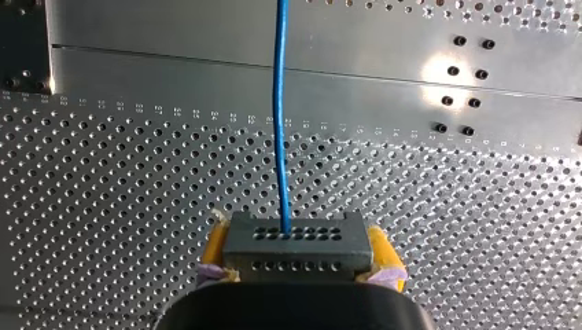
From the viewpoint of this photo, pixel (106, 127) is 44.9 cm away.
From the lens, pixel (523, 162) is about 46.5 cm away.
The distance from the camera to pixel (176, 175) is 46.6 cm.
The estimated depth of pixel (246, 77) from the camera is 43.4 cm.
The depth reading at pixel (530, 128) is 45.3 cm.
